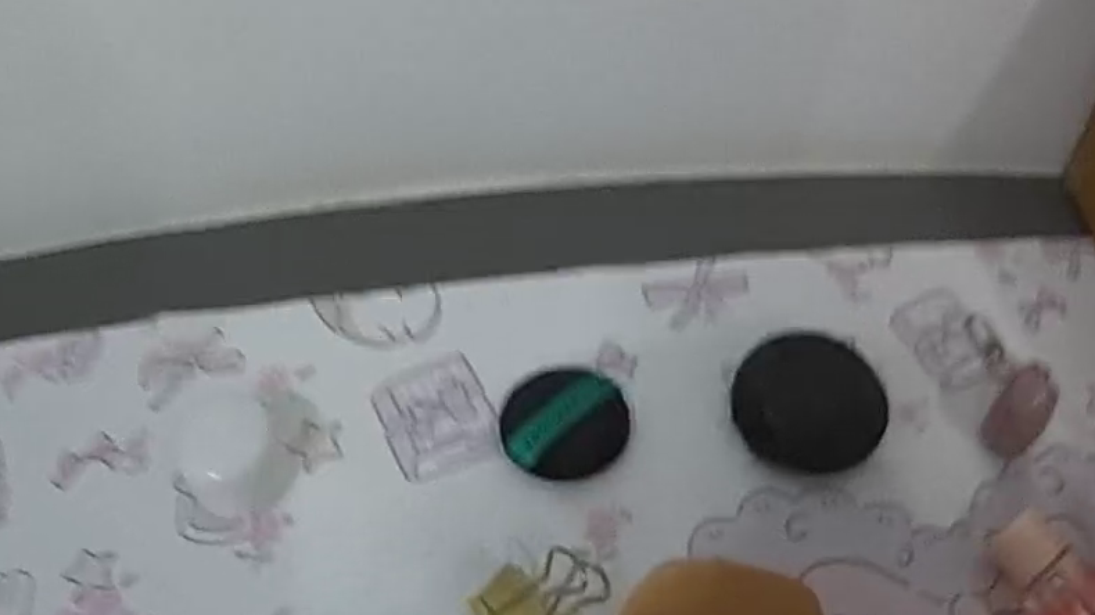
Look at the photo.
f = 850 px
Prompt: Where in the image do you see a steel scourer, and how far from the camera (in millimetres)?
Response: I can't answer that: there isn't a steel scourer in the photo.

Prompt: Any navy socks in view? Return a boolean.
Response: False

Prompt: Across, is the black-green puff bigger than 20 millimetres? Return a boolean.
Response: True

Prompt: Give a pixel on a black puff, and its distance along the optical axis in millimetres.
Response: (x=810, y=402), 258 millimetres

